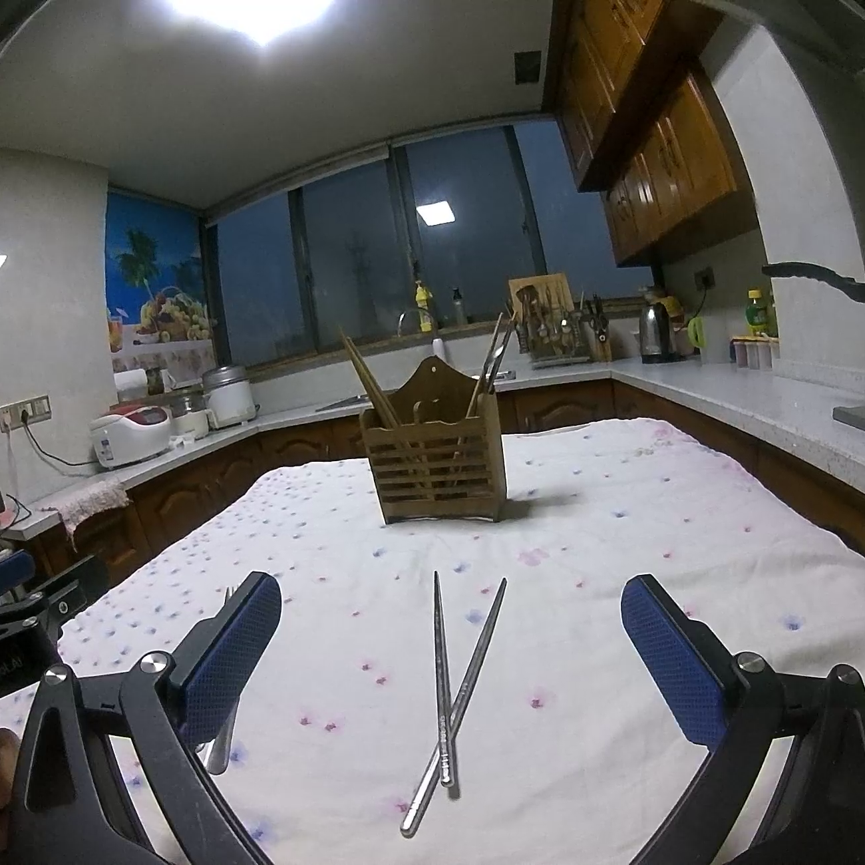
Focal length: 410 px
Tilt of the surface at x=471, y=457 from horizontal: 88°
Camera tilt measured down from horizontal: 11°
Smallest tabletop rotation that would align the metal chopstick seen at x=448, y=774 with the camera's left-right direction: 89°
